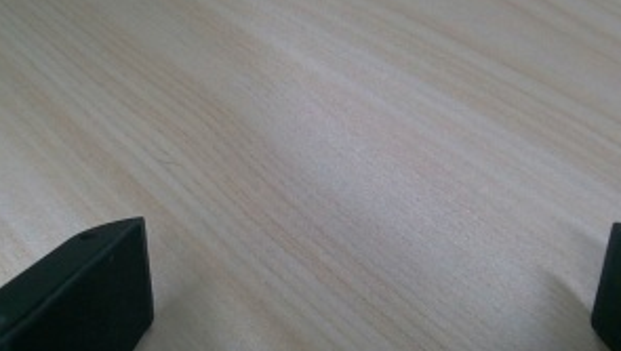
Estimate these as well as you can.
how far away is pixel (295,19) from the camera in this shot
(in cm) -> 14.2 cm.
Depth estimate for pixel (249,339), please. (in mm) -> 95 mm.
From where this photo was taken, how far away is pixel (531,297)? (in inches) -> 3.8 in.
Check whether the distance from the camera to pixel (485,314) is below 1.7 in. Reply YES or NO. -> NO.
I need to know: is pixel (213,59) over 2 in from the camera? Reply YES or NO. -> YES.
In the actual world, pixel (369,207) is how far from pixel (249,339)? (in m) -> 0.041 m.
